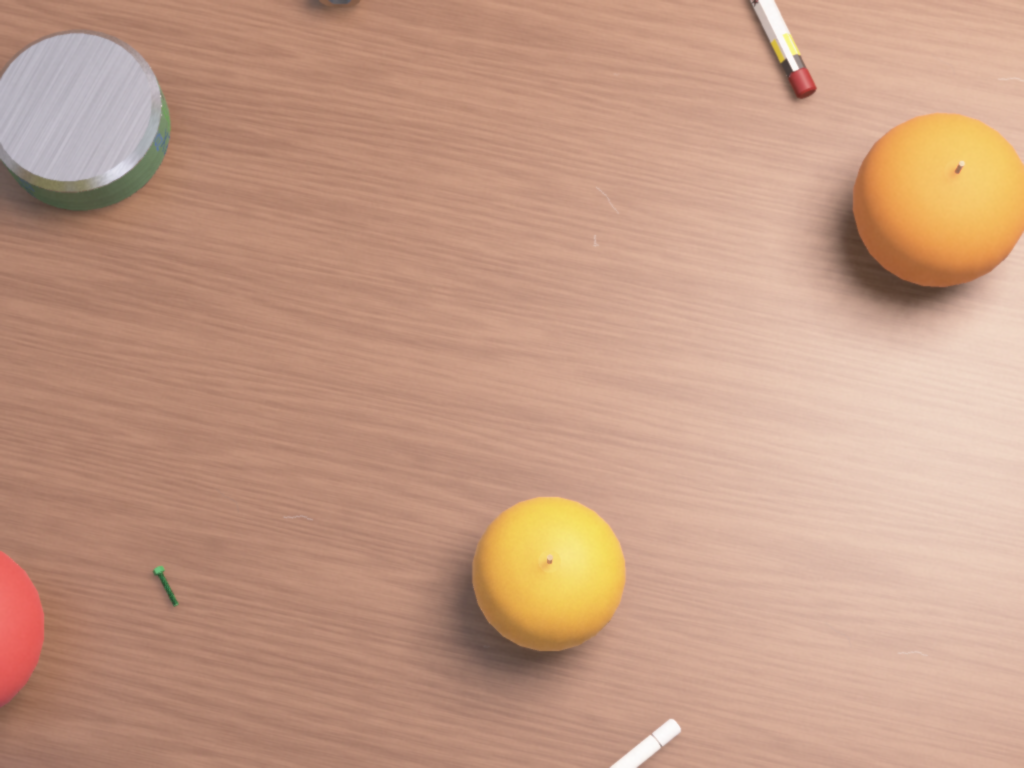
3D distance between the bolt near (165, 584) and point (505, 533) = 17 centimeters
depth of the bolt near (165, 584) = 94 centimeters
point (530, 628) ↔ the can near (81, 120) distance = 33 centimeters
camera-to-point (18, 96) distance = 97 centimeters
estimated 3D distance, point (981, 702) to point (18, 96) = 54 centimeters
